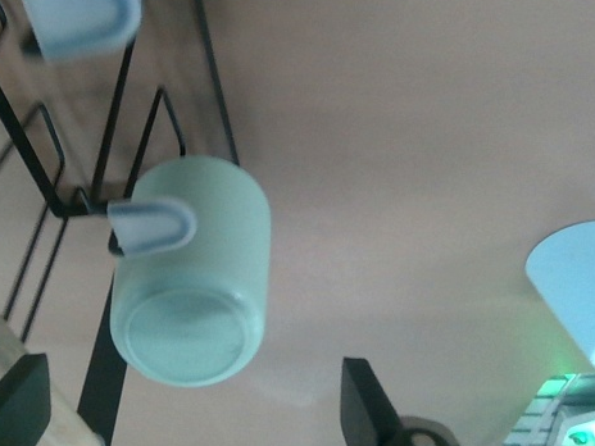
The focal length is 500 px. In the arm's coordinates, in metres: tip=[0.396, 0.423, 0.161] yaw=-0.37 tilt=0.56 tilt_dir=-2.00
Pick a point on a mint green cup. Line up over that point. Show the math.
Mint green cup: pixel (194, 280)
Spot straight below the gripper: (208, 265)
Error right in the picture ~ -0.006 m
Error up in the picture ~ -0.002 m
Picture right, in the arm's axes = (cos(yaw), sin(yaw)) = (cos(-0.37), sin(-0.37)) = (0.932, -0.362)
Picture up, in the arm's axes = (-sin(yaw), cos(yaw)) = (0.362, 0.932)
Move = error right * picture right + error up * picture up = -0.006 * (0.932, -0.362) + (-0.002) * (0.362, 0.932) = (-0.006, 0.000) m
New position = tip + move = (0.396, 0.423) + (-0.006, 0.000) = (0.390, 0.423) m
Length of the move = sqrt((-0.006)**2 + 0.000**2) = 0.006 m
Lined up before the move (within 0.02 m)? 0.006 < 0.02, so yes
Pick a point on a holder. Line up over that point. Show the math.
Holder: pixel (209, 66)
Spot straight below the gripper: (208, 265)
Error right in the picture ~ -0.006 m
Error up in the picture ~ 0.029 m
Picture right, in the arm's axes = (cos(yaw), sin(yaw)) = (cos(-0.37), sin(-0.37)) = (0.932, -0.362)
Picture up, in the arm's axes = (-sin(yaw), cos(yaw)) = (0.362, 0.932)
Move = error right * picture right + error up * picture up = -0.006 * (0.932, -0.362) + 0.029 * (0.362, 0.932) = (0.005, 0.029) m
New position = tip + move = (0.396, 0.423) + (0.005, 0.029) = (0.401, 0.452) m
Length of the move = sqrt(0.005**2 + 0.029**2) = 0.029 m
Lined up before the move (within 0.02 m)? 0.029 >= 0.02, so no
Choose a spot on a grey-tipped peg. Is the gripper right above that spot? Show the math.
Grey-tipped peg: pixel (150, 226)
Spot straight below the gripper: (208, 265)
Error right in the picture ~ -0.015 m
Error up in the picture ~ 0.042 m
Picture right, in the arm's axes = (cos(yaw), sin(yaw)) = (cos(-0.37), sin(-0.37)) = (0.932, -0.362)
Picture up, in the arm's axes = (-sin(yaw), cos(yaw)) = (0.362, 0.932)
Move = error right * picture right + error up * picture up = -0.015 * (0.932, -0.362) + 0.042 * (0.362, 0.932) = (0.001, 0.045) m
New position = tip + move = (0.396, 0.423) + (0.001, 0.045) = (0.397, 0.468) m
Length of the move = sqrt(0.001**2 + 0.045**2) = 0.045 m
Lined up (within 0.02 m)? 0.045 >= 0.02, so no
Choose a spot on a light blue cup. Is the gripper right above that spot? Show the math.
Light blue cup: pixel (591, 294)
Spot straight below the gripper: (208, 265)
Error right in the picture ~ 0.241 m
Error up in the picture ~ -0.108 m
Picture right, in the arm's axes = (cos(yaw), sin(yaw)) = (cos(-0.37), sin(-0.37)) = (0.932, -0.362)
Picture up, in the arm's axes = (-sin(yaw), cos(yaw)) = (0.362, 0.932)
Move = error right * picture right + error up * picture up = 0.241 * (0.932, -0.362) + (-0.108) * (0.362, 0.932) = (0.186, -0.188) m
New position = tip + move = (0.396, 0.423) + (0.186, -0.188) = (0.582, 0.235) m
Length of the move = sqrt(0.186**2 + (-0.188)**2) = 0.264 m
Lined up (within 0.02 m)? 0.264 >= 0.02, so no
